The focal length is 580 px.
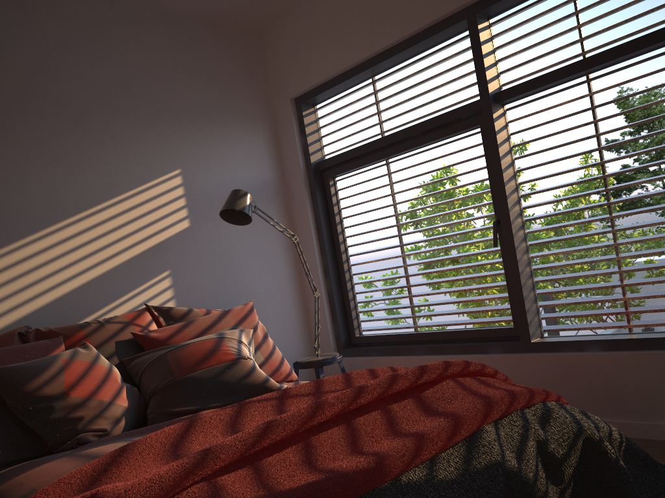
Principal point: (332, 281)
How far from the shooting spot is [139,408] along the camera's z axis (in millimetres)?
2519

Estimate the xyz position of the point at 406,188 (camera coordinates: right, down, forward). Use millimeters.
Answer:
(484, -606, 3773)

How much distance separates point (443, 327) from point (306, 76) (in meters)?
2.00

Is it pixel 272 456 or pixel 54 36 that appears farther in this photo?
pixel 54 36

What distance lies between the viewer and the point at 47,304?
308 centimetres

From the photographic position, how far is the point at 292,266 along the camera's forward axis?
429 cm

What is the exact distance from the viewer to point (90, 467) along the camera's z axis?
160 cm

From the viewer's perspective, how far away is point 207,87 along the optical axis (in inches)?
156

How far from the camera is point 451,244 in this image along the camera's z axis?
141 inches

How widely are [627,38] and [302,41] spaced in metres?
2.13

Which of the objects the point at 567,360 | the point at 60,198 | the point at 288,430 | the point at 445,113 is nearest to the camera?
the point at 288,430

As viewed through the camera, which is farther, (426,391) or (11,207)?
(11,207)

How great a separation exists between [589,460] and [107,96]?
3.18 meters

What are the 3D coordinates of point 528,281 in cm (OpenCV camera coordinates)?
(109, 1, 320)

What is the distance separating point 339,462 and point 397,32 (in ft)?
9.07

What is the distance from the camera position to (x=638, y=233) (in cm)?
281

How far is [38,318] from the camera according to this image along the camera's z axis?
10.00 ft

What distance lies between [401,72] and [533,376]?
205cm

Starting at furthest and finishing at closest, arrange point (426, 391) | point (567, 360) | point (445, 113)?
1. point (445, 113)
2. point (567, 360)
3. point (426, 391)

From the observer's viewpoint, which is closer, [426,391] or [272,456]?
[272,456]

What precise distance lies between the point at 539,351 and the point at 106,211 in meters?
2.58

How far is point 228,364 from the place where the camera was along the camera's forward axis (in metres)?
2.58

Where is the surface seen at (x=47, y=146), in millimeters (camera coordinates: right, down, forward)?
(-1574, -744, 3178)
